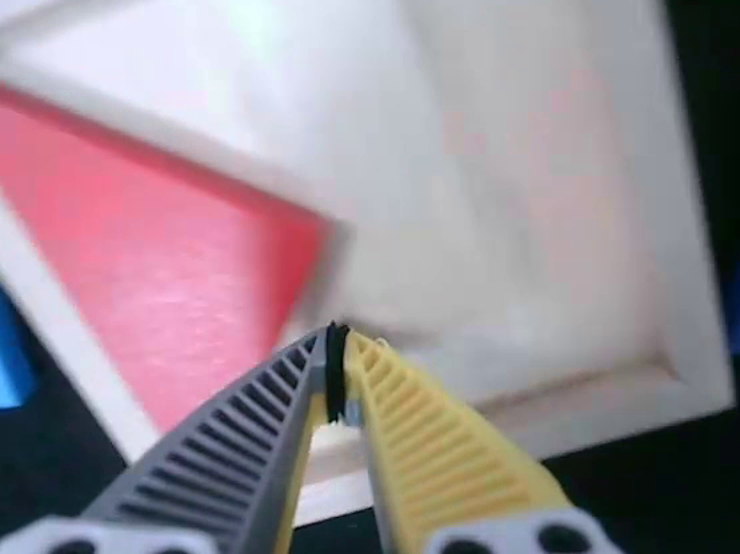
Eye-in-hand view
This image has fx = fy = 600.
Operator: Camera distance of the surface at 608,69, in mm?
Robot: 99mm.
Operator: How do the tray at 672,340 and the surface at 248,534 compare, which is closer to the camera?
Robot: The surface at 248,534.
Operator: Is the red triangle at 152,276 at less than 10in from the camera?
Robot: Yep.
